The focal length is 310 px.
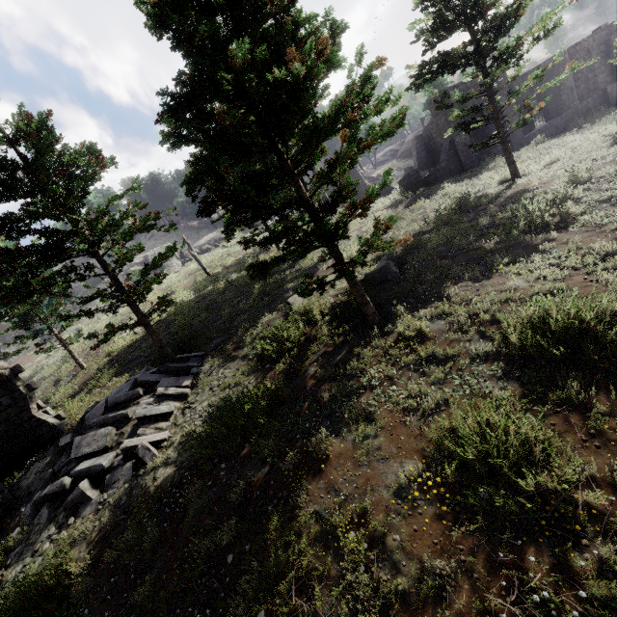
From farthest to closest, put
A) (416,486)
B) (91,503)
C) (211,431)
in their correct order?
(91,503), (211,431), (416,486)

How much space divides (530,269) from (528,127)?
100 ft

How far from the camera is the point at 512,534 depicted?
3.67 metres

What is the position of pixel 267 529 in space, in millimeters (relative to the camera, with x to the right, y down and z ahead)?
(-686, 3706, 5168)

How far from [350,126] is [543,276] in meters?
5.91

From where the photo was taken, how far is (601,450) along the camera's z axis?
4.13 m

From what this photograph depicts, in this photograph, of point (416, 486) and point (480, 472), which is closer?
point (480, 472)

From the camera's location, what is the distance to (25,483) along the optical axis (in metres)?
10.8

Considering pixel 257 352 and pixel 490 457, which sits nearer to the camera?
pixel 490 457

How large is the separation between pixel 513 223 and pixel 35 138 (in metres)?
15.8

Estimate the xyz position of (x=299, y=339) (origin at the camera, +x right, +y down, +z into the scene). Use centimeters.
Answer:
(-30, 103, 1012)

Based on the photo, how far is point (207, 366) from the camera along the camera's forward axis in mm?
11758

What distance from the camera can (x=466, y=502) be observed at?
4.15 meters

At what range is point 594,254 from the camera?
770 centimetres

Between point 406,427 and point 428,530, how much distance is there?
1.76 meters

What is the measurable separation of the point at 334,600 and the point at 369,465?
5.89 ft

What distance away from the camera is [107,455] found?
905 centimetres

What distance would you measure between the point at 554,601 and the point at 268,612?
3464 mm

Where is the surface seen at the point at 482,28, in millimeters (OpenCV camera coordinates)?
(7632, -12284, 13531)

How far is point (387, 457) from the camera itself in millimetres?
5152

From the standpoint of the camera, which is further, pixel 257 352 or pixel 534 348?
pixel 257 352

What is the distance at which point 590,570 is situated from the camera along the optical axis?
319cm

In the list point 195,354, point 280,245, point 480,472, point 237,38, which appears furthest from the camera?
point 280,245
